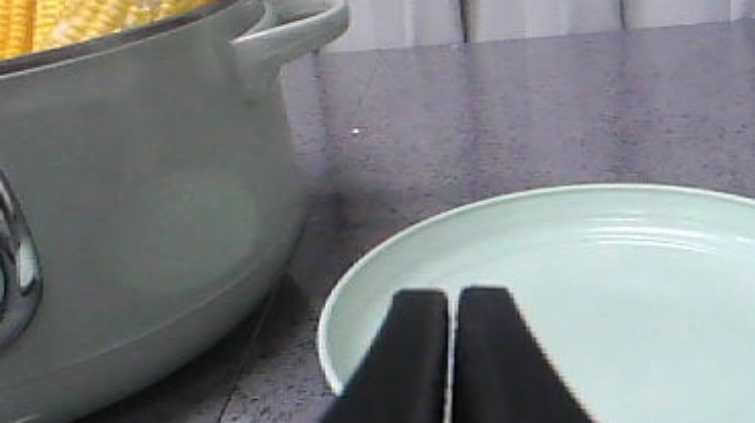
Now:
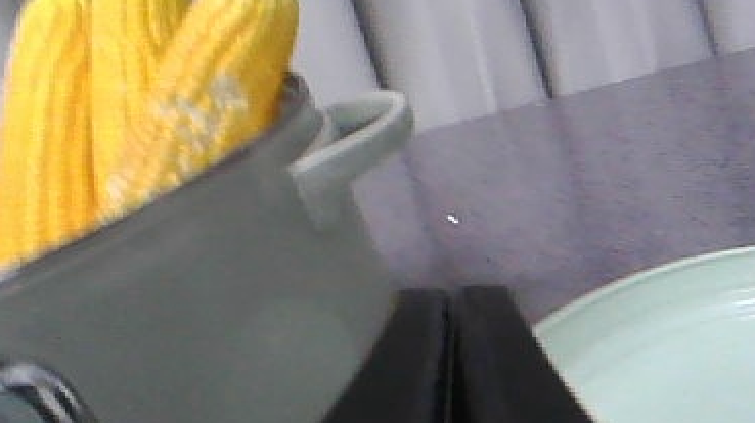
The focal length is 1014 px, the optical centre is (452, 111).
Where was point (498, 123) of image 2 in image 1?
[413, 56]
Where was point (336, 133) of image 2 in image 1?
[275, 21]
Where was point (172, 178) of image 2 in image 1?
[117, 31]
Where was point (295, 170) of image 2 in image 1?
[234, 43]
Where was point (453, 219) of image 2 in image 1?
[357, 132]
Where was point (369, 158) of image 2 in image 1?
[299, 42]
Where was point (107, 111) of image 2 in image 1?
out of view
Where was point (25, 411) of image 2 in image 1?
out of view
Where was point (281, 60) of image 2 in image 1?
out of view
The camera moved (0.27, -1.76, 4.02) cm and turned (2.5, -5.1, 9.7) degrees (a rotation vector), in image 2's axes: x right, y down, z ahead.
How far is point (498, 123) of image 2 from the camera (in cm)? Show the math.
In image 1: (413, 56)
Lens distortion: small
Without the rotation = (413, 56) rotated by (-2.5, 5.1, -9.7) degrees = (498, 100)
Shift in y = 100 - 123 = -23 px
Pixels from centre = 100 - 111 = -11 px
Depth = (focal length * move down - pixels from centre * move ahead) / shift = (1014 * (-1.76) - (-11) * 4.02) / (-23) = (-1784.64 - (-44.22)) / (-23) = -1740.42 / (-23) = 75.7 cm
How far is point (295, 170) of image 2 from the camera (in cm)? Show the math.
In image 1: (234, 43)
Lens distortion: small
Without the rotation = (234, 43) rotated by (-2.5, 5.1, -9.7) degrees = (322, 117)
Shift in y = 117 - 170 = -53 px
Pixels from centre = 117 - 111 = 6 px
Depth = (focal length * move down - pixels from centre * move ahead) / shift = (1014 * (-1.76) - 6 * 4.02) / (-53) = (-1784.64 - 24.12) / (-53) = -1808.76 / (-53) = 34.1 cm
